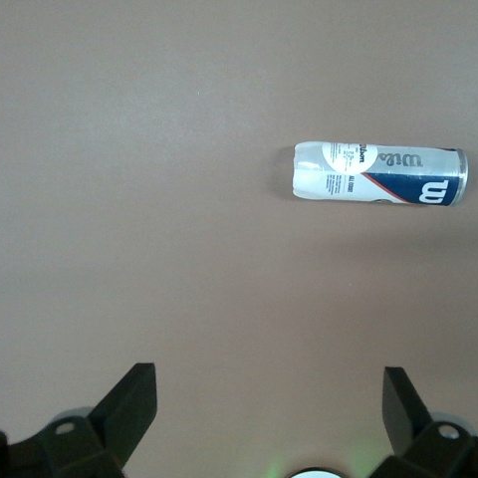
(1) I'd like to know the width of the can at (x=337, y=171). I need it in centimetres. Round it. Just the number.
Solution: 7
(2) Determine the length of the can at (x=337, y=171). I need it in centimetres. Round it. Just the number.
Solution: 21
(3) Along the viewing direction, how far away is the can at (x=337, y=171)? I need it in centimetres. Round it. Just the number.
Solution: 48
